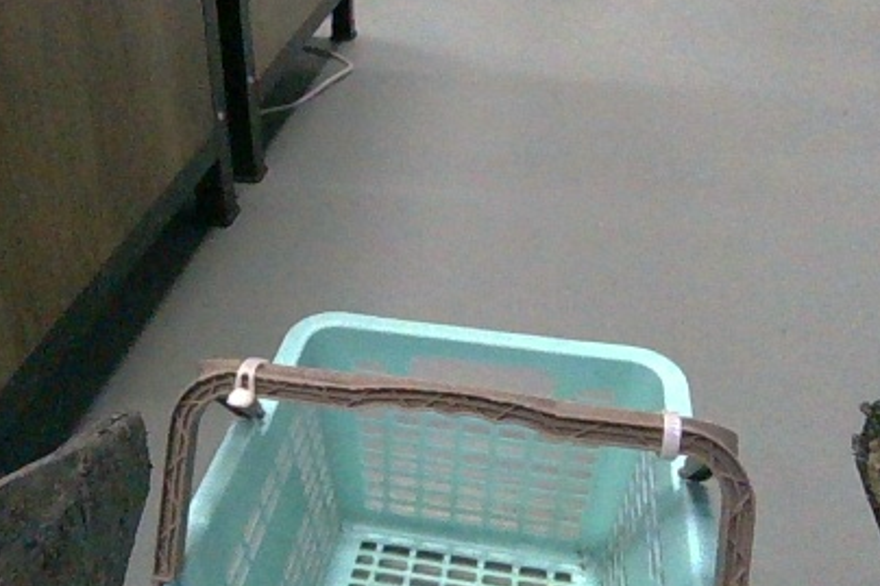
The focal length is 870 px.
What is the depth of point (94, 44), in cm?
78.8
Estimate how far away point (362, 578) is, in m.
0.678
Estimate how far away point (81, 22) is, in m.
0.763
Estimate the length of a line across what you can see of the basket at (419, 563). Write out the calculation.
Actual size ≈ 28.4 cm
Edges: (157, 536), (750, 536)
Size in pixels = 750 - 157 = 593 px
